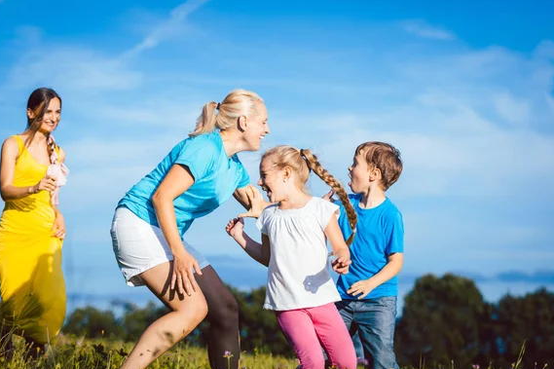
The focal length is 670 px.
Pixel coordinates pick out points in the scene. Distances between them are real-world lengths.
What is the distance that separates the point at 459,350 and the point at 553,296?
70.0 inches

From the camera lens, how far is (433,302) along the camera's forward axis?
1153cm

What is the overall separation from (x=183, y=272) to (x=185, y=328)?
0.39 m

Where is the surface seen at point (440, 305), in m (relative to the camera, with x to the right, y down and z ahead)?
(2.79, 2.06, 11.49)

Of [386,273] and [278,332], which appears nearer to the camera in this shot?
[386,273]

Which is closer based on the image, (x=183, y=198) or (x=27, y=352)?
(x=183, y=198)

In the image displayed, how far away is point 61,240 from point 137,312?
5.69 m

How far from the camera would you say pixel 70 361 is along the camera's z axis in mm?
5373

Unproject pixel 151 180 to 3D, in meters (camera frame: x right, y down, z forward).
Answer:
(-0.88, -0.03, 4.72)

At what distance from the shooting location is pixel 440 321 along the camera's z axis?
11.2m

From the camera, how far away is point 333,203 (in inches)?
183

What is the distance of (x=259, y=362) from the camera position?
25.8 feet

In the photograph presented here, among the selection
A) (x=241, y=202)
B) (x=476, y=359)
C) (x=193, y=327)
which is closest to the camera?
(x=193, y=327)

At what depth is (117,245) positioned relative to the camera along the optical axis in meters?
4.60

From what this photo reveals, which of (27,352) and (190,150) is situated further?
(27,352)

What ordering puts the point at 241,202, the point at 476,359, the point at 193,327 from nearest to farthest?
the point at 193,327 → the point at 241,202 → the point at 476,359

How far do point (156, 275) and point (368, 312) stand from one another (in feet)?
5.11

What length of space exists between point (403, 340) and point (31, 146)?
23.3 feet

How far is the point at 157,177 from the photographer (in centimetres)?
472

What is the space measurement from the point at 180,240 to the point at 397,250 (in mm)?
1590

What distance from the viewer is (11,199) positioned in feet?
20.1

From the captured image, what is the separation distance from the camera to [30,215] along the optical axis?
6228 mm

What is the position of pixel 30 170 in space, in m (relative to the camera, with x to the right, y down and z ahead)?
(-2.29, -0.13, 6.26)
